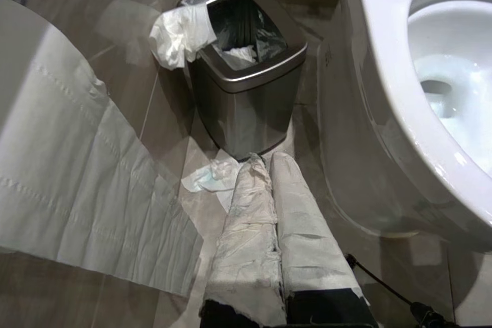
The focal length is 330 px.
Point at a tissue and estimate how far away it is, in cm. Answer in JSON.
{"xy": [182, 34], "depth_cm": 55.1}
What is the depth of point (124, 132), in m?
0.23
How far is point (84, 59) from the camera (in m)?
0.17
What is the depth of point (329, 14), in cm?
100.8
